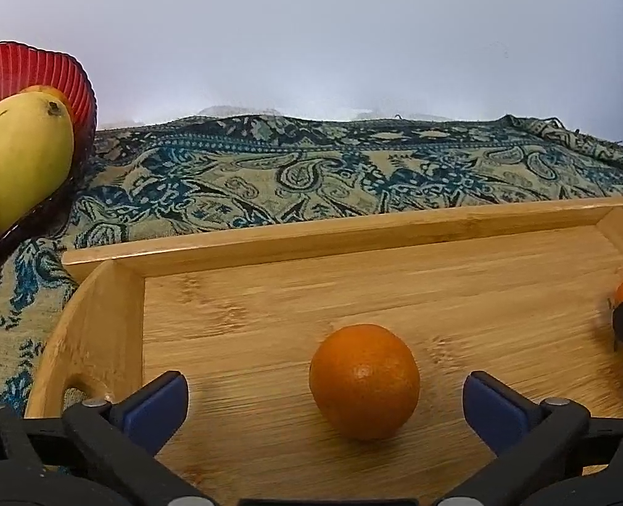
<question>between point (322,416) and point (279,233) which is further from camera
Answer in JSON.</question>
<answer>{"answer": "point (279,233)"}</answer>
<question>distance point (224,432) and point (390,209)
[centimetres] Answer in JSON.</question>
<answer>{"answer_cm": 19.6}</answer>
<question>Looking at this photo, what's the depth of point (226,265) (centimetres)? Answer in JSON.</question>
<answer>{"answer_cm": 24.1}</answer>
<question>How far does the camera sit from point (390,209) (centimetres)? Answer in JSON.</question>
<answer>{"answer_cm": 31.2}</answer>
<question>Where along the depth axis is point (224,432), counting from the camera (centimetres)? Answer in JSON.</question>
<answer>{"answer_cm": 16.9}</answer>
<question>What's farther from the viewpoint: point (239,302) or point (32,458)? Answer in JSON.</question>
<answer>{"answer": "point (239,302)"}</answer>
<question>Work out how far point (226,265) is from point (32,458). [centimetres] Answer in JSON.</question>
<answer>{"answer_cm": 17.7}</answer>
